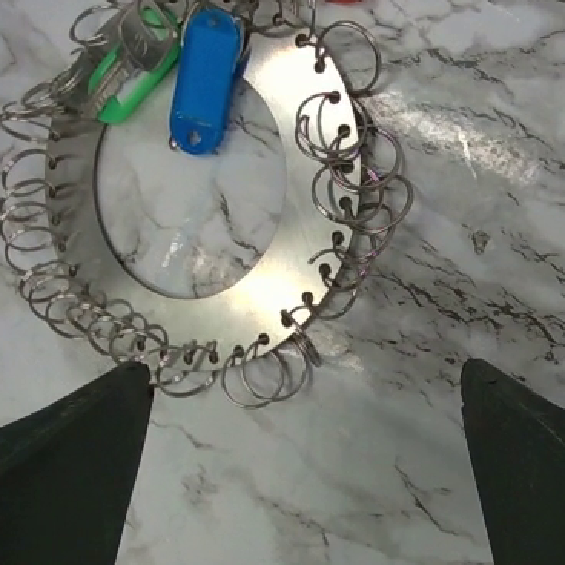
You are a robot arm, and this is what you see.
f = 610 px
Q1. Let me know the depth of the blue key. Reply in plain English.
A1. 0.202 m.

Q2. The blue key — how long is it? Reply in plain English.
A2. Somewhere around 0.049 m.

